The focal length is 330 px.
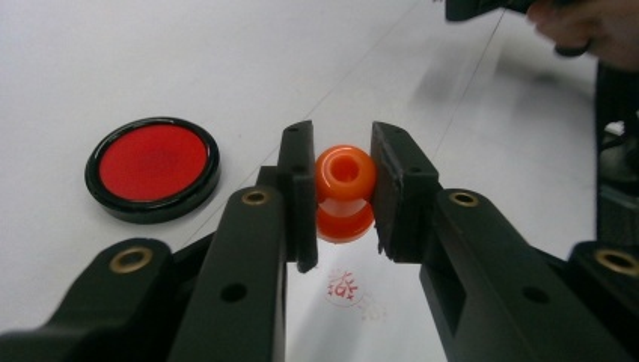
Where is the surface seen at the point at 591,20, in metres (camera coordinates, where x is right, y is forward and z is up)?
(0.192, 0.229, 0.113)

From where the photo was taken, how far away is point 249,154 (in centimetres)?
20.7

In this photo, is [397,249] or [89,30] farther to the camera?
[89,30]

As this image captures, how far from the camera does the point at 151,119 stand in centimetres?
19.6

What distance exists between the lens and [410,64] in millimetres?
296

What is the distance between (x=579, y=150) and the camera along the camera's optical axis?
253 millimetres

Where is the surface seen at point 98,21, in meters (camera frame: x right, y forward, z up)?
(-0.187, 0.274, 0.135)

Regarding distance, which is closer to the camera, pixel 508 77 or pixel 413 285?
pixel 413 285

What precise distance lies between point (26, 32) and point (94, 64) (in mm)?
67

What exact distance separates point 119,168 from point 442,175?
7.61 inches

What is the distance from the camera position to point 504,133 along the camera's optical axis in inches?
9.94

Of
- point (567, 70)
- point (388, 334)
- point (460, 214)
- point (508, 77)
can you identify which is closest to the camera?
point (460, 214)

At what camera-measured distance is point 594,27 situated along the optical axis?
9.31 inches

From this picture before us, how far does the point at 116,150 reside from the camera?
0.18m

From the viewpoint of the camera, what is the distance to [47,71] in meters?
0.23

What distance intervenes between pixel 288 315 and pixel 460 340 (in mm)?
105
